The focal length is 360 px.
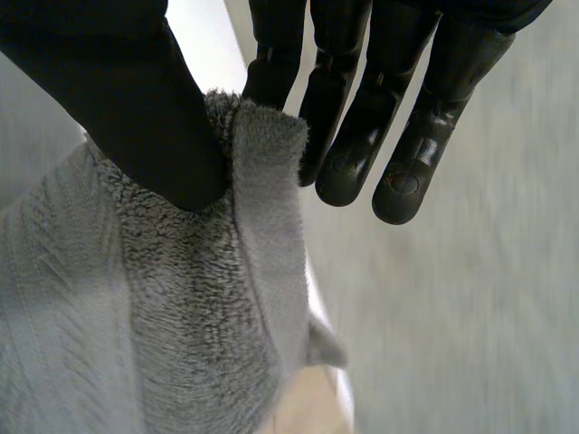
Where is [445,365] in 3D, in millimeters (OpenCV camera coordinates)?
(253, 242, 563)

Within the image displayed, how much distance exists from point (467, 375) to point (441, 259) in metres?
0.184

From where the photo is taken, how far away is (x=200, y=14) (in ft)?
1.818

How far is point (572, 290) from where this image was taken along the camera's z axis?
501 mm

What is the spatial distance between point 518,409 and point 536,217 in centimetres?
28.7

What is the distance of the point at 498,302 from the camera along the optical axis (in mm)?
534

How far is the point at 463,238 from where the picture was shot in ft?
1.810

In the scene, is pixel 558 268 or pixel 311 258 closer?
pixel 558 268

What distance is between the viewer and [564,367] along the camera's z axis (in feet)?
1.657

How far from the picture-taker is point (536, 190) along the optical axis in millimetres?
515

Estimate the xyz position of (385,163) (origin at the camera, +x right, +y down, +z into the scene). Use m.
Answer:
(0.165, -0.084, 0.591)

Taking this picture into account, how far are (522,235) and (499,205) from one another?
5.3 cm

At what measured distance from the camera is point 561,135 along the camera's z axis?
503mm

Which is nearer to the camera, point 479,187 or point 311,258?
point 479,187

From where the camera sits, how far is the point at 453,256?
557mm

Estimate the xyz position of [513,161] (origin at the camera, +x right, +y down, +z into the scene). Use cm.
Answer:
(33.7, -7.8, 52.5)

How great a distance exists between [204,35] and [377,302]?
509 mm

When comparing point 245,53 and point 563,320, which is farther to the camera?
point 245,53

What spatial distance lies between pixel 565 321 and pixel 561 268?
0.250 ft

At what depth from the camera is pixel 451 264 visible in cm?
55.8

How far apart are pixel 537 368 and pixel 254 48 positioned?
2.335 feet
